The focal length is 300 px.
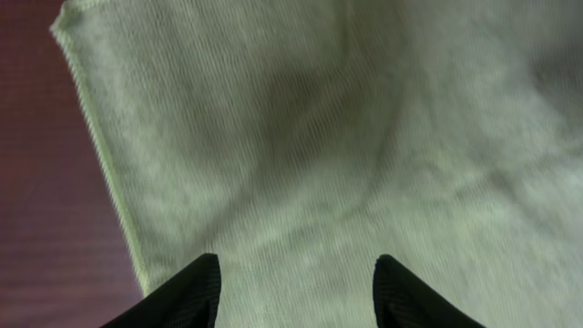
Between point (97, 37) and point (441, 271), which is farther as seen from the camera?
point (441, 271)

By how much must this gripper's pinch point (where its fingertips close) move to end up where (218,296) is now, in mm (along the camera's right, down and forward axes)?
(-24, 10, 3)

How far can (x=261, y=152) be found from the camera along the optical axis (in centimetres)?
15.9

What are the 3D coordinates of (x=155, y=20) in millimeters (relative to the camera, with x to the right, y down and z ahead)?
(-70, -73, 148)

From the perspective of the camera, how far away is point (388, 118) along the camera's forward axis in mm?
163

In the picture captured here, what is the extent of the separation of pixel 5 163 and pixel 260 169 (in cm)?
12.9

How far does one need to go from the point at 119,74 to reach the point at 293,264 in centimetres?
13.6

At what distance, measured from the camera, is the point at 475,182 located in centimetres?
17.0

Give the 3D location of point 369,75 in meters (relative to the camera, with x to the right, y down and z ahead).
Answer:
(0.041, -0.048, 0.160)

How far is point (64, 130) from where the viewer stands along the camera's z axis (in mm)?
150

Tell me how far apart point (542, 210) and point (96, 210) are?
254mm

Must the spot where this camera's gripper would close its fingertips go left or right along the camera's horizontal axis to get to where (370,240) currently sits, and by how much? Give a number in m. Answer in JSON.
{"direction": "right", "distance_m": 0.044}

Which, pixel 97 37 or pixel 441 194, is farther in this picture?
pixel 441 194

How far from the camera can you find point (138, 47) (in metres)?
0.149

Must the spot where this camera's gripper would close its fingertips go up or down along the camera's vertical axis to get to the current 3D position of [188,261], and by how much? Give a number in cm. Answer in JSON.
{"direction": "down", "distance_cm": 1.9}

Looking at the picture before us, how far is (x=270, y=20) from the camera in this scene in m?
0.153

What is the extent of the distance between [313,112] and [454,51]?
0.085m

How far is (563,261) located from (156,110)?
25.4cm

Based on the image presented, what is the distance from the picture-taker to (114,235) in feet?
0.514

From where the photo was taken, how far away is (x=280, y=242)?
16.4cm

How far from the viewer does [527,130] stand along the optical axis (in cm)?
17.0

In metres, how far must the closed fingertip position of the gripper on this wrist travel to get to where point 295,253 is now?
0.072

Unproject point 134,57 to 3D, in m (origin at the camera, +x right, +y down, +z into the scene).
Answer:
(-0.081, -0.054, 0.149)
